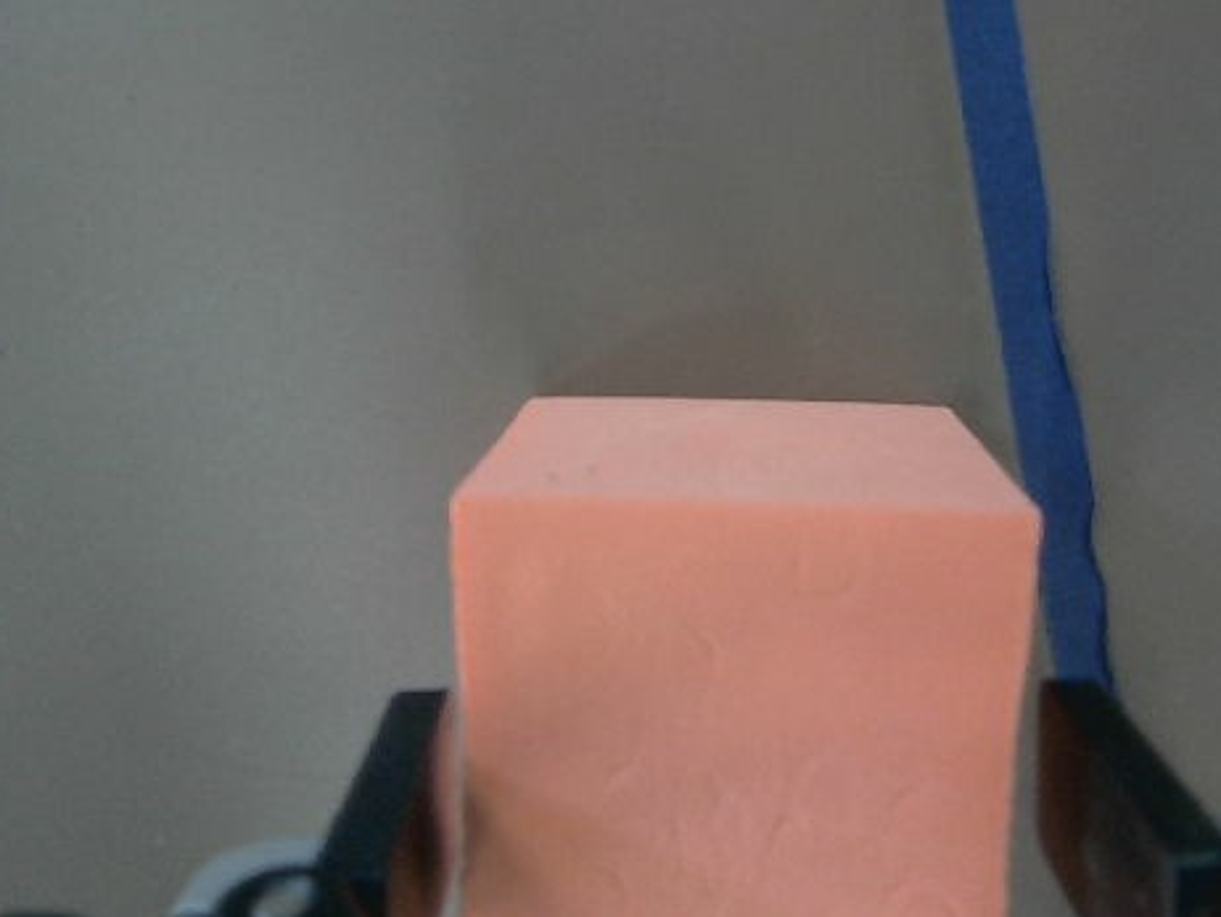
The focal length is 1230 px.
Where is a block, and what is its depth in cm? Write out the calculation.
Pixel: (746, 614)
Edges: (458, 661), (1026, 661)
Apparent size = 1026 - 458 = 568 px
Actual size: about 5.8 cm
Distance from the camera = focal length * actual size / apparent size = 1230 * 5.8 / 568 = 12.6 cm
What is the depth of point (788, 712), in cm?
12.7
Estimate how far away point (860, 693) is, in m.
0.126
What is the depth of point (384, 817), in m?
0.127
